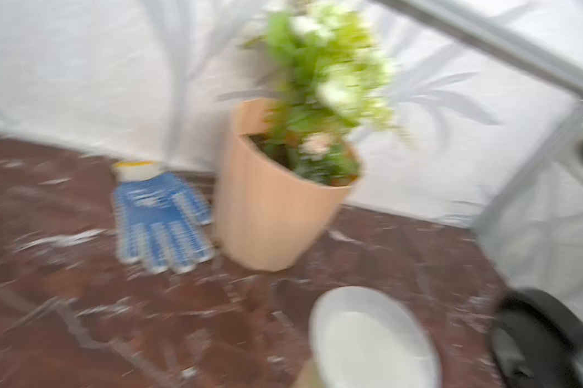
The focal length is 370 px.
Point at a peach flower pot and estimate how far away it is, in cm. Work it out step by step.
Position in the image: (274, 210)
Endpoints: (223, 153), (313, 241)
Size in pixels = sqrt((313 - 223)**2 + (241 - 153)**2) = 126 px
Actual size ~ 17.1 cm
Depth = focal length * actual size / size in pixels = 370 * 17.1 / 126 = 50.2 cm
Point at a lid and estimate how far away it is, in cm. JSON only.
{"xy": [373, 350], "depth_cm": 31.2}
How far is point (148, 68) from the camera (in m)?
0.597
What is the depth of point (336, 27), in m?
0.451
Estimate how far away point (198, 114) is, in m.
0.662
